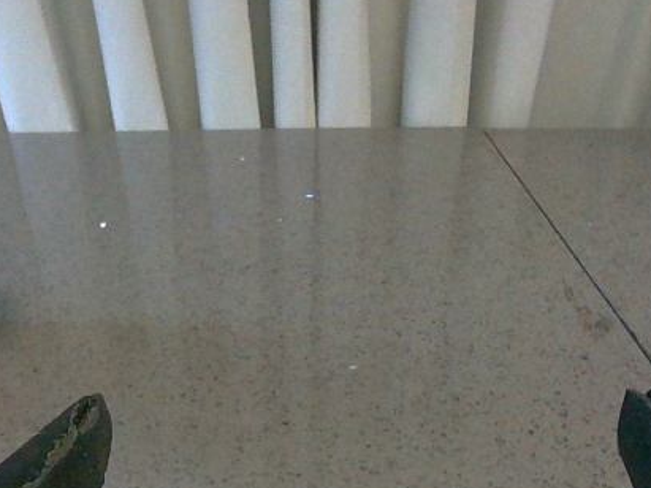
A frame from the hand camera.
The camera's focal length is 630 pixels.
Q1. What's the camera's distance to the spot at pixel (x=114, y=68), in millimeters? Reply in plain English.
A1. The z-distance from the camera to the spot at pixel (x=114, y=68) is 678mm.

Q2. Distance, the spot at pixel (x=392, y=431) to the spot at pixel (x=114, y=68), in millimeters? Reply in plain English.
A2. The segment joining the spot at pixel (x=392, y=431) and the spot at pixel (x=114, y=68) has a length of 535mm.

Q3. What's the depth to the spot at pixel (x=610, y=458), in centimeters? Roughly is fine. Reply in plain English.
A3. In this image, the depth of the spot at pixel (x=610, y=458) is roughly 29cm.

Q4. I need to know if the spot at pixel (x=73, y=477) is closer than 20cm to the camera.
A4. Yes.

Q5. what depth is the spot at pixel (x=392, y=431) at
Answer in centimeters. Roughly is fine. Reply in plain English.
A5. In camera coordinates, the spot at pixel (x=392, y=431) has a depth of 30cm.

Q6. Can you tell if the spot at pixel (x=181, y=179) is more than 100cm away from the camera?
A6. No.

